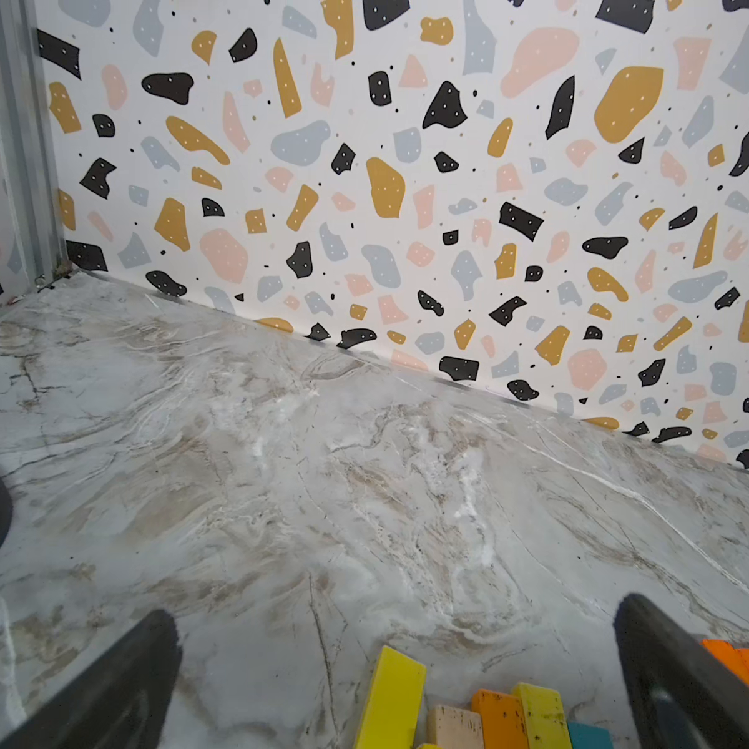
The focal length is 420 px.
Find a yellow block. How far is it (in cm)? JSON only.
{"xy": [394, 695], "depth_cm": 24.5}
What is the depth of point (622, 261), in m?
0.51
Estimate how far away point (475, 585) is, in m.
0.34
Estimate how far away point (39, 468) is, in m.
0.30
